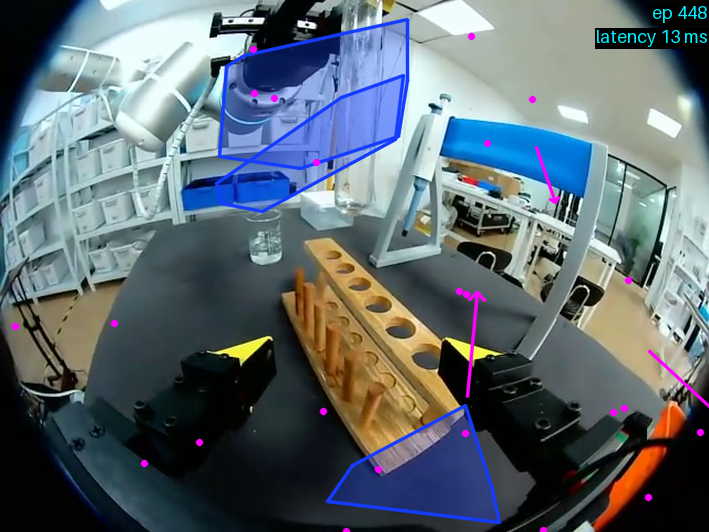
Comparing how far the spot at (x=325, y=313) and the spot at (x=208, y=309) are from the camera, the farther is the spot at (x=208, y=309).
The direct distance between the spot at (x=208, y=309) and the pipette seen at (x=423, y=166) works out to 355 mm.
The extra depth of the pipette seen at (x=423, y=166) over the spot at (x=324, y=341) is 90 mm.
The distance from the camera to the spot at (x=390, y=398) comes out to 173 mm.
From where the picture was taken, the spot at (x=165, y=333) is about 207 mm away.
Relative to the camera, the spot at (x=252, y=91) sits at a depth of 186 mm.
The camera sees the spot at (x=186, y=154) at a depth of 1182 mm.
